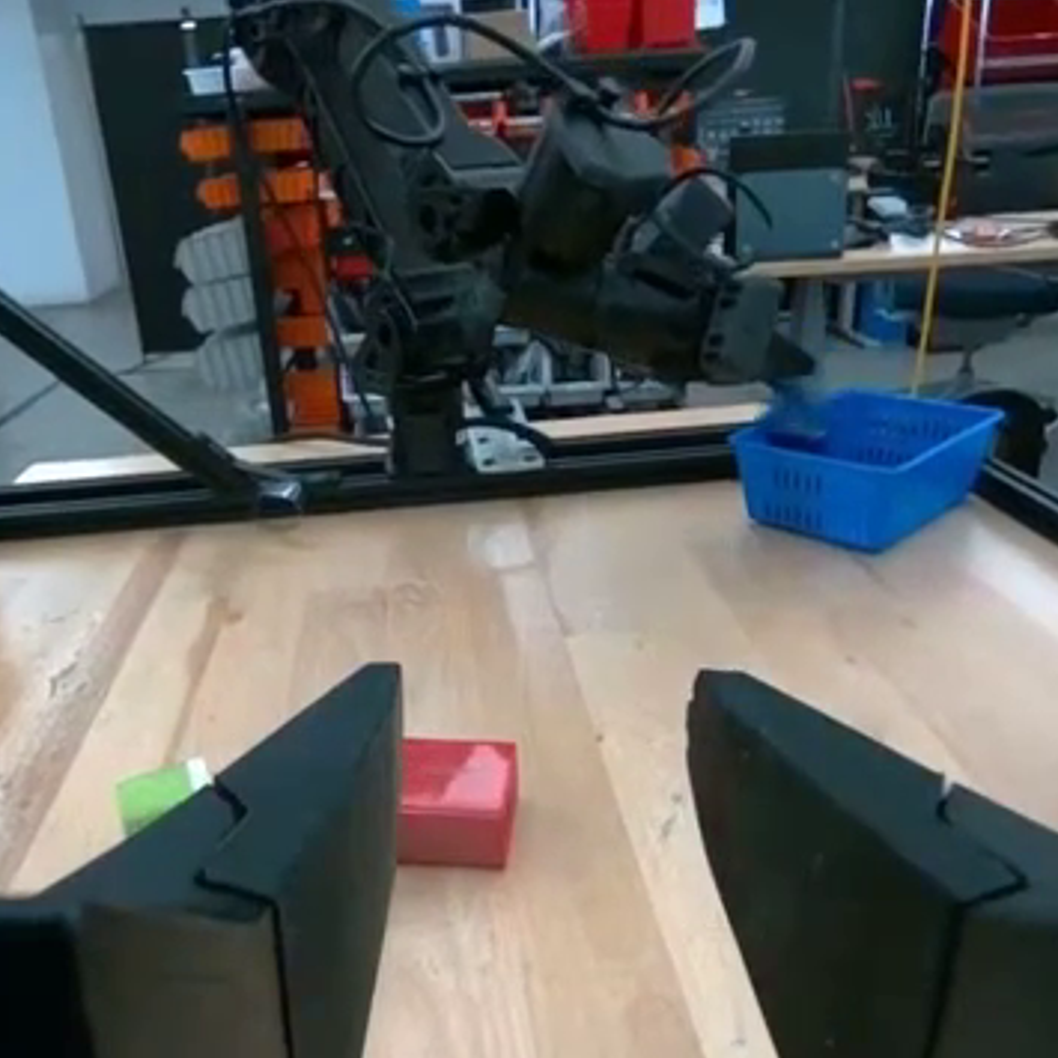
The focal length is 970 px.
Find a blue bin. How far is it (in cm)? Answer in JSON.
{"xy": [856, 487], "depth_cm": 55.7}
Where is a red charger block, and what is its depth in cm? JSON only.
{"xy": [460, 770], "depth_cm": 36.3}
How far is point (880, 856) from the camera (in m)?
0.07
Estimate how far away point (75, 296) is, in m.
4.92
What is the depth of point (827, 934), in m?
0.07
